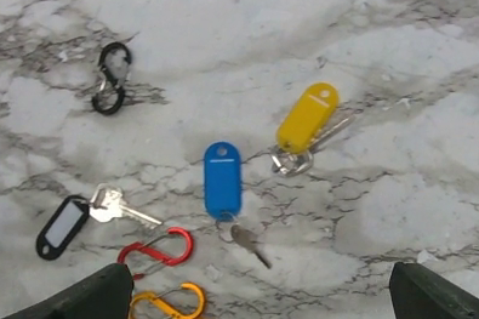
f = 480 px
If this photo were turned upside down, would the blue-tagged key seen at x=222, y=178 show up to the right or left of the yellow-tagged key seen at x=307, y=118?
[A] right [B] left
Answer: A
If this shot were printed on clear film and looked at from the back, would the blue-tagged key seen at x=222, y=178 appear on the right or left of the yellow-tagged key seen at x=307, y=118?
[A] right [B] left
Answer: A
